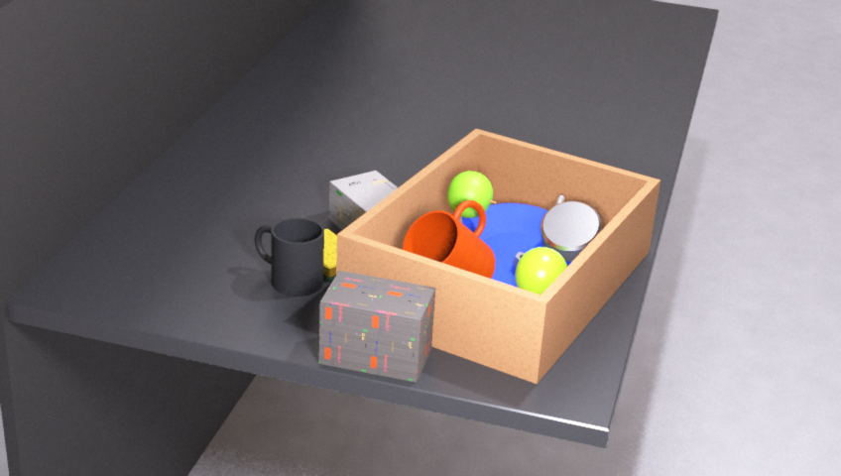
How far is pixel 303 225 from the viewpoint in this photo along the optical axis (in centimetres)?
187.3

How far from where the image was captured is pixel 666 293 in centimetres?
327.6

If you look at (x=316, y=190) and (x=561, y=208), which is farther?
(x=316, y=190)

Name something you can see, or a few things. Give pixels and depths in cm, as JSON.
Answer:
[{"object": "can", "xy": [569, 228], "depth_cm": 187.7}]

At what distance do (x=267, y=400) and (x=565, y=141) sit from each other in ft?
2.962

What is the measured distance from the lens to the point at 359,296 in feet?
5.514

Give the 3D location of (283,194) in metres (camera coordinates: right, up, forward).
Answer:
(-0.214, 0.067, 2.104)

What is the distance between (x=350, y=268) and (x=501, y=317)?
0.724 feet

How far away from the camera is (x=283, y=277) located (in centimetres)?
183.9

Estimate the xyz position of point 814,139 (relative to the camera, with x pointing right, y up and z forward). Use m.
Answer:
(1.199, 0.300, 4.106)

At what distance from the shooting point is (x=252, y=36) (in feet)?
8.217

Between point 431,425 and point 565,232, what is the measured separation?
0.993 m

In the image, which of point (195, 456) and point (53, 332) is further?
point (195, 456)

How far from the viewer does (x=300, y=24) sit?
2750mm

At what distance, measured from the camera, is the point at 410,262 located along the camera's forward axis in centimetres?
172.0

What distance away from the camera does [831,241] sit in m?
3.548

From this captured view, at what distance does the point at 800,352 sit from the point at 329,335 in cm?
171.0

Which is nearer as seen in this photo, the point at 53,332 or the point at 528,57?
the point at 53,332
